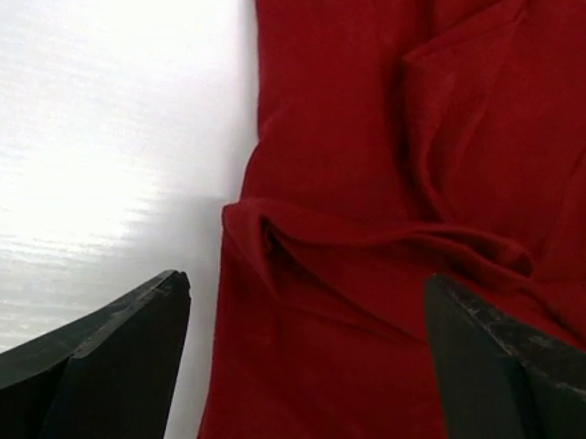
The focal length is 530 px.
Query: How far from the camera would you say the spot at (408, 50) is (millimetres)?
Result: approximately 222 millimetres
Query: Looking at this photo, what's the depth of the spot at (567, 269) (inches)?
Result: approximately 9.3 inches
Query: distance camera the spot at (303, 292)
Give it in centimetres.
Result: approximately 19.5 centimetres
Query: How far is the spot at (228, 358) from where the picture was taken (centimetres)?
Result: approximately 20.0 centimetres
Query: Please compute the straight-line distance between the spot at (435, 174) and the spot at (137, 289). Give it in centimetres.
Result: approximately 13.5 centimetres
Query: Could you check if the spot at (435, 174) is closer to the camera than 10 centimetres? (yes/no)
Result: no
